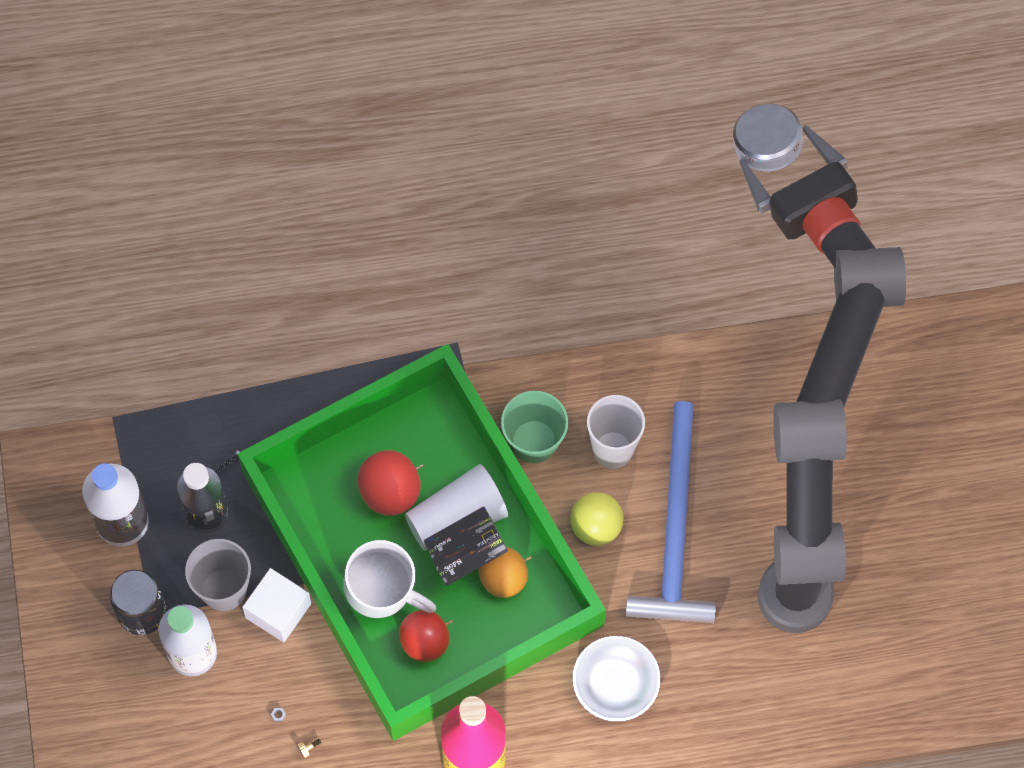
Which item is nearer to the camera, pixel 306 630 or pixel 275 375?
pixel 306 630

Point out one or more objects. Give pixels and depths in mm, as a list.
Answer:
- can (768, 137): 3794 mm
- bottle (115, 504): 3720 mm

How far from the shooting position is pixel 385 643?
3.806 m

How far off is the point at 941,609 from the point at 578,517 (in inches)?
18.50

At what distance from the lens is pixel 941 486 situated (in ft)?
12.741

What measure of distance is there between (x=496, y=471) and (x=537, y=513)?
11.8cm

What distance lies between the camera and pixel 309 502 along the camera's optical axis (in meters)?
3.869

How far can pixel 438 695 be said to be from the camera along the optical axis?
12.173 feet

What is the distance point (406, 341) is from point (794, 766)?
119.4 centimetres

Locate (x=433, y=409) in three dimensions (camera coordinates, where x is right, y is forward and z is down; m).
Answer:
(-0.100, 3.912, 0.033)

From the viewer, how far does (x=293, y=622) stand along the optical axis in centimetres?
379.3

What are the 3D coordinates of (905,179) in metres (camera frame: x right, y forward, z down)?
(0.617, 4.793, -0.321)

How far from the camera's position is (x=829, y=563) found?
3.618 metres

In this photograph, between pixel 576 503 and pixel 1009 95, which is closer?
pixel 576 503

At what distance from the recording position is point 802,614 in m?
3.789

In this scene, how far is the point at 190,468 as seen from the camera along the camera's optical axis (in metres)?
3.723

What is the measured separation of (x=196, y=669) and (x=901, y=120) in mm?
1649

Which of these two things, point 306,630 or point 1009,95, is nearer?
point 306,630
